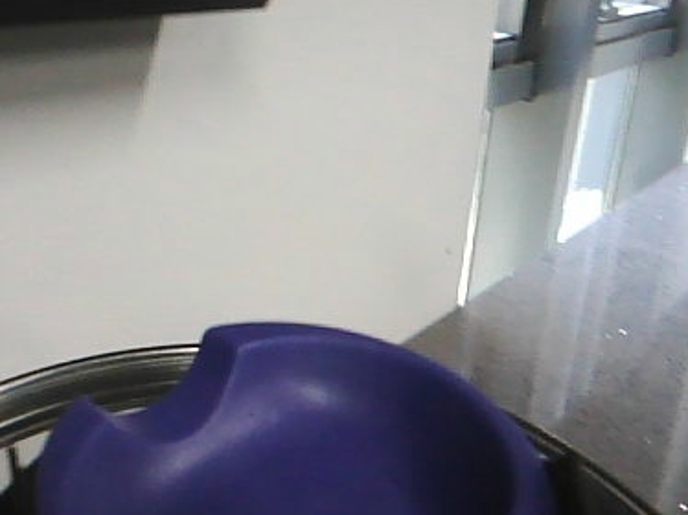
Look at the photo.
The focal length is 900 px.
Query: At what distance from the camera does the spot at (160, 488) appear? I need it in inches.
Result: approx. 4.5 in
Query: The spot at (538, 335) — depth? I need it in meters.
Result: approx. 0.810 m
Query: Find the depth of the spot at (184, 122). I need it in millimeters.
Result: approx. 486 mm
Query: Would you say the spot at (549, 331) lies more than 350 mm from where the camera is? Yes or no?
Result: yes
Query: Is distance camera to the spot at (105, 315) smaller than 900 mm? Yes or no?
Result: yes
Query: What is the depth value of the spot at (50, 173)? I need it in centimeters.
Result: approx. 42.1 cm
